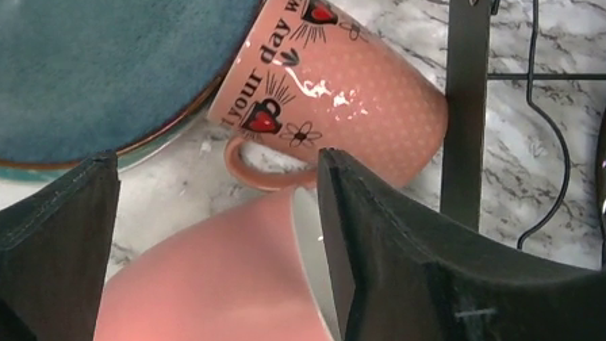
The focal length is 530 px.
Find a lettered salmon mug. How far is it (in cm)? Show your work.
Position in the image: (313, 83)
Endpoints: (234, 63), (424, 167)
Apparent span = sqrt((424 - 234)**2 + (167 - 63)**2) = 217 px
Real span ~ 8.9 cm
Distance from the camera = focal length * real span / apparent span = 530 * 8.9 / 217 = 21.7 cm
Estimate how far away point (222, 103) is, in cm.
20.7
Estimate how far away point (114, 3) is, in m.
0.23
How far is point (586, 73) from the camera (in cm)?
24.8
